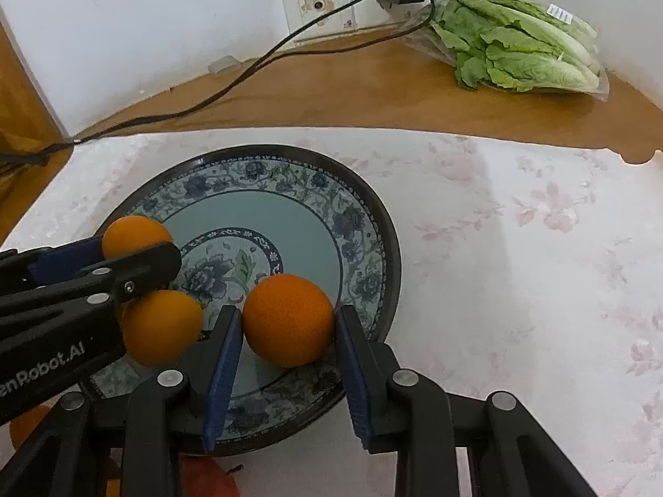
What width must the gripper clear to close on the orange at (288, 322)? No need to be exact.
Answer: 3 cm.
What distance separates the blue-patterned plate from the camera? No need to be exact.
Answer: 19 cm.
